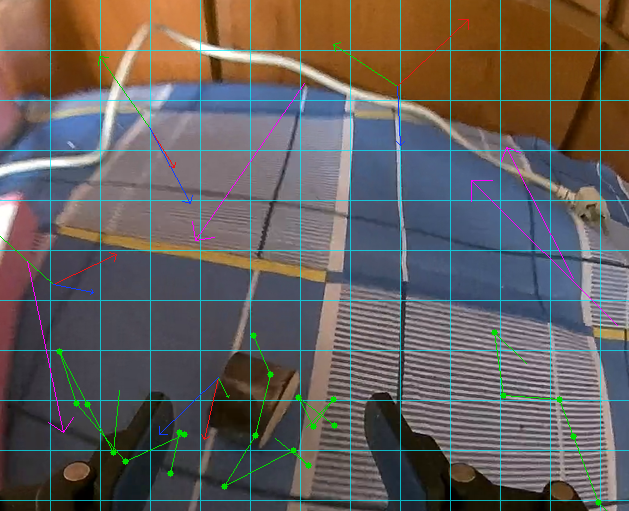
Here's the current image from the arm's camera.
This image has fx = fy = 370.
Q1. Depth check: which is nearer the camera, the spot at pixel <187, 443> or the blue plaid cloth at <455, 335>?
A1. the spot at pixel <187, 443>

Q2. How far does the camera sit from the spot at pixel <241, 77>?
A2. around 33.3 cm

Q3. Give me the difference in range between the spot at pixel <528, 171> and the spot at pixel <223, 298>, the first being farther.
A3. around 10.7 cm

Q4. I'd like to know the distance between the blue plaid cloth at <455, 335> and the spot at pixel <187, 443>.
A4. around 13.3 cm

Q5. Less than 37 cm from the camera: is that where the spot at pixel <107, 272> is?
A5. yes

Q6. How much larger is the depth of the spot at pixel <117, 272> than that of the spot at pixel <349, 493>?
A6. around 5.3 cm

